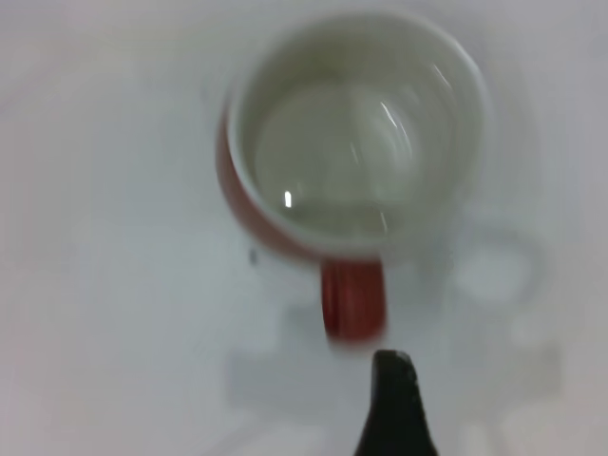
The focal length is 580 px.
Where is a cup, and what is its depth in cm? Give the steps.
Position in the image: (355, 127)
Edge pixels: (282, 250), (424, 19)
Size in pixels = sqrt((424 - 282)^2 + (250 - 19)^2) = 271 px
Real size: about 11.9 cm
Depth = focal length * real size / size in pixels = 580 * 11.9 / 271 = 25.5 cm
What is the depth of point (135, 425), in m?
0.259
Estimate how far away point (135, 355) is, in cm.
25.7
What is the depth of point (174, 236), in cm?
25.5
